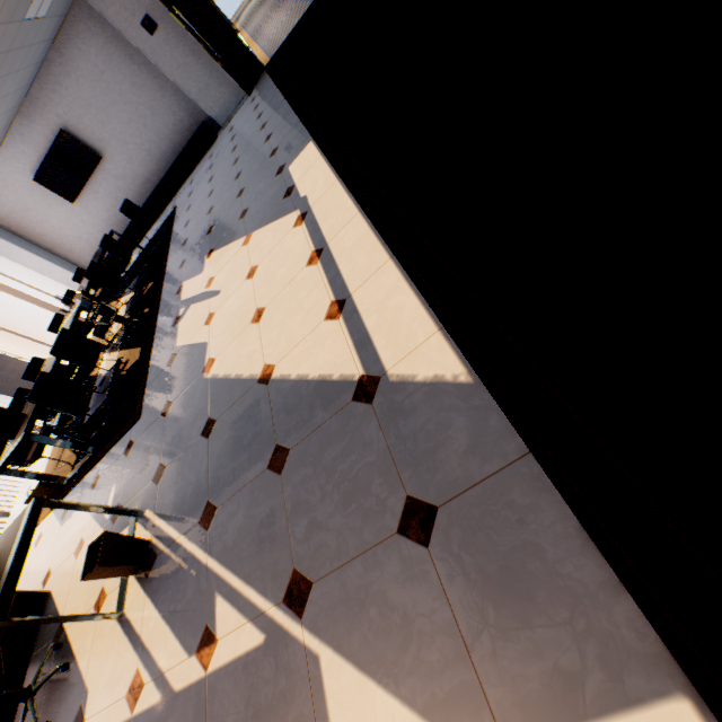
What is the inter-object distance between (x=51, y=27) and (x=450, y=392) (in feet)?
31.9

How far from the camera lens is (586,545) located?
3.71 feet

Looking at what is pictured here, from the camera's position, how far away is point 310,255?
310 centimetres

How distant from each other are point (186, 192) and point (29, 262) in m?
4.76

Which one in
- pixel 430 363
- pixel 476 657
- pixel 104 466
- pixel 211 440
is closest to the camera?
pixel 476 657

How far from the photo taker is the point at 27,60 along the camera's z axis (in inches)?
248

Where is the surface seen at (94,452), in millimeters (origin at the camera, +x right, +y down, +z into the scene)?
(-3459, 1192, 4680)

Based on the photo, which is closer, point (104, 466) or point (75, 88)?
point (104, 466)

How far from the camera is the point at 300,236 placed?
338 cm

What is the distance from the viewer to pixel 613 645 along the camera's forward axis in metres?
1.00

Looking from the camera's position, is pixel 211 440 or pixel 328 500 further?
pixel 211 440

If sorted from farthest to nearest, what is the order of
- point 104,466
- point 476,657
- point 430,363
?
point 104,466 → point 430,363 → point 476,657

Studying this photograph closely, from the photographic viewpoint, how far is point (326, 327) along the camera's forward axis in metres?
2.51

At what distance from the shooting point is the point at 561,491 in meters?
1.22

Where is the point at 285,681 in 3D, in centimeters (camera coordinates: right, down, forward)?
(-33, 142, 160)

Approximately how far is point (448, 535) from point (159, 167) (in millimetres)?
10683

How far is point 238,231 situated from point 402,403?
381cm

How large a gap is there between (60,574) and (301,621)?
12.1ft

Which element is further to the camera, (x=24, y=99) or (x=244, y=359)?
(x=24, y=99)

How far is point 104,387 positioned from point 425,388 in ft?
19.6

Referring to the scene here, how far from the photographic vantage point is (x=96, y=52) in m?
7.29

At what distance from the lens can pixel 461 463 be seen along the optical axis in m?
1.50

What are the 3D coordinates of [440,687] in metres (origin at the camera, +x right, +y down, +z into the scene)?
(0.27, 1.11, 1.22)
